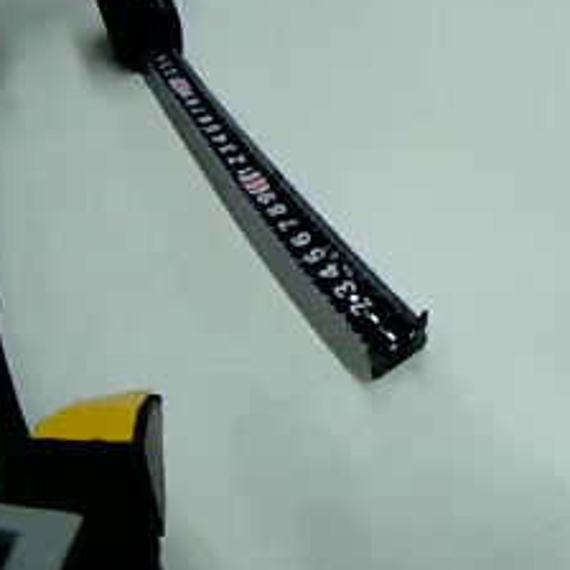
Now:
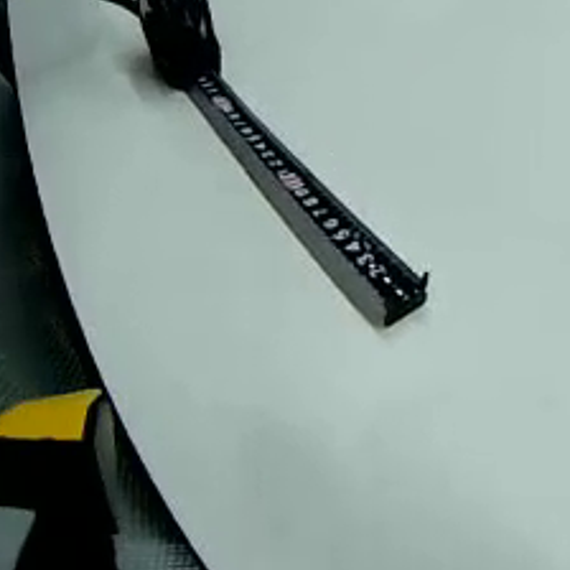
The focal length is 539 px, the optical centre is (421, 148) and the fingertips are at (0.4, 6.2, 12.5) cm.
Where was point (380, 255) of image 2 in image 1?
[364, 284]
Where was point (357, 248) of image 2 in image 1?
[335, 273]
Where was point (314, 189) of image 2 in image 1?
[282, 193]
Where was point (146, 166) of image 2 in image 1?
[95, 163]
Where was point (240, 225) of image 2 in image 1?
[197, 237]
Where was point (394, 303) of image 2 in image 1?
[382, 351]
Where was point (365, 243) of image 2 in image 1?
[345, 266]
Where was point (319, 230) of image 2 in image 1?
[285, 249]
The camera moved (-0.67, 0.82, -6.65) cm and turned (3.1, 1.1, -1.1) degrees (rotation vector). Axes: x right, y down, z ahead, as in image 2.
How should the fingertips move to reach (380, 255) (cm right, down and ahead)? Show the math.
Same point in image 1: (364, 284)
Lens distortion: small
Corrected for the turn = (364, 284) rotated by (-3.1, -1.1, 1.1) degrees = (350, 315)
Disparity in y = 315 - 255 = 60 px
Pixels from centre = 315 - 148 = 167 px
Depth = (focal length * move down - pixels from centre * move ahead) / disparity = (539 * 0.82 - 167 * (-6.65)) / 60 = (441.98 - (-1110.55)) / 60 = 1552.53 / 60 = 25.9 cm
Right of the camera = (x - centre x) * depth / focal length = (380 - 421) * 25.9 / 539 = -2.0 cm
Down from the camera = (y - centre y) * depth / focal length = (255 - 148) * 25.9 / 539 = 5.1 cm
From the fingertips = (right, down, depth) - fingertips = (-2.0, 5.1, 25.9) - (0.4, 6.2, 12.5) = (-2.4, -1.1, 13.4) cm
Is that point where the fingertips would close? no
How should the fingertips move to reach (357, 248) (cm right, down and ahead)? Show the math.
Same point in image 1: (335, 273)
Lens distortion: small
Corrected for the turn = (335, 273) rotated by (-3.1, -1.1, 1.1) degrees = (320, 303)
Disparity in y = 303 - 248 = 55 px
Pixels from centre = 303 - 148 = 155 px
Depth = (focal length * move down - pixels from centre * move ahead) / disparity = (539 * 0.82 - 155 * (-6.65)) / 55 = (441.98 - (-1030.75)) / 55 = 1472.73 / 55 = 26.8 cm
Right of the camera = (x - centre x) * depth / focal length = (357 - 421) * 26.8 / 539 = -3.2 cm
Down from the camera = (y - centre y) * depth / focal length = (248 - 148) * 26.8 / 539 = 5.0 cm
From the fingertips = (right, down, depth) - fingertips = (-3.2, 5.0, 26.8) - (0.4, 6.2, 12.5) = (-3.6, -1.2, 14.3) cm
Is that point where the fingertips would close? no
